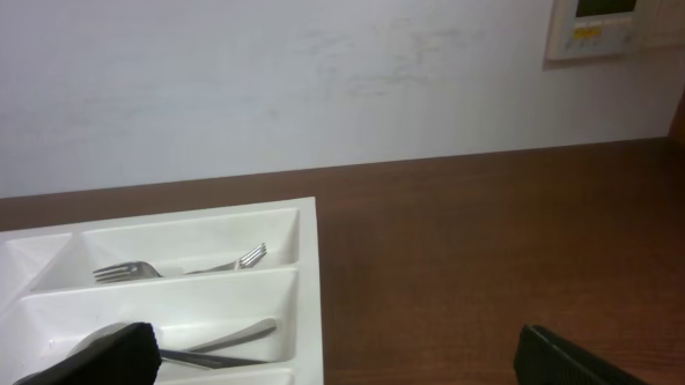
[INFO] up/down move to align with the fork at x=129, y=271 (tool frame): 6.0 in down
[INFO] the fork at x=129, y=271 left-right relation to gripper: left
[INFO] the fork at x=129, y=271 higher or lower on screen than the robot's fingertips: higher
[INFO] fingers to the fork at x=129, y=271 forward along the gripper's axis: 9.9 in
